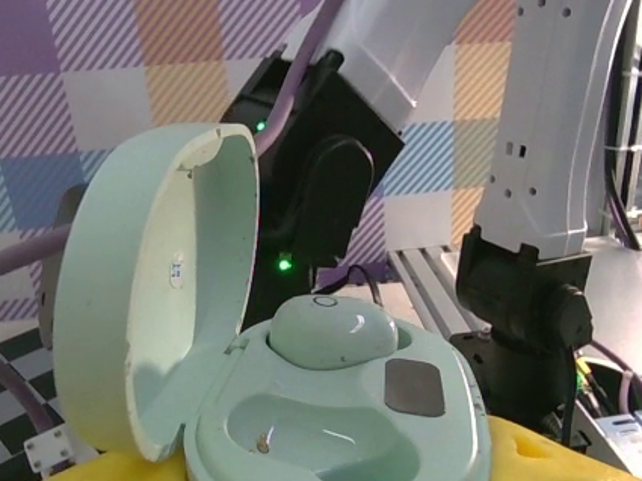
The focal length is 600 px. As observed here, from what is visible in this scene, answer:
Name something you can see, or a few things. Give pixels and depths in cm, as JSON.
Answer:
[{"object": "mint green charging case", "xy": [336, 456], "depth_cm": 7.3}]

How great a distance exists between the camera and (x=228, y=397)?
8.0 centimetres

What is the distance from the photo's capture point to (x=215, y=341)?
0.10m

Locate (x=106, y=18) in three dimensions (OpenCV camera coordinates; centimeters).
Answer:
(-22.6, -23.4, 62.7)

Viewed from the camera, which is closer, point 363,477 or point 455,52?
point 363,477

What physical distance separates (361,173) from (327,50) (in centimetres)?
5.9

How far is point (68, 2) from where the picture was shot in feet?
2.02

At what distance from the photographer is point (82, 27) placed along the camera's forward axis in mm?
628

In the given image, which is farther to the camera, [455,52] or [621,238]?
[621,238]

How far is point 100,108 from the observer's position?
661 mm

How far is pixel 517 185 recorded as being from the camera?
38.9cm

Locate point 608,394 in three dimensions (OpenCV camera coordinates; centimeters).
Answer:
(24.0, 12.8, 48.8)

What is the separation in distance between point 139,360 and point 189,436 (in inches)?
0.46

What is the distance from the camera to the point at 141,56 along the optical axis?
2.116 ft

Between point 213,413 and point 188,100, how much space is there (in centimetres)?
63.3

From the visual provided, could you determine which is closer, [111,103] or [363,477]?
[363,477]

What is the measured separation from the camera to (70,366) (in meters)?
0.06

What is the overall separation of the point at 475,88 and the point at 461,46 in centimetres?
5.3
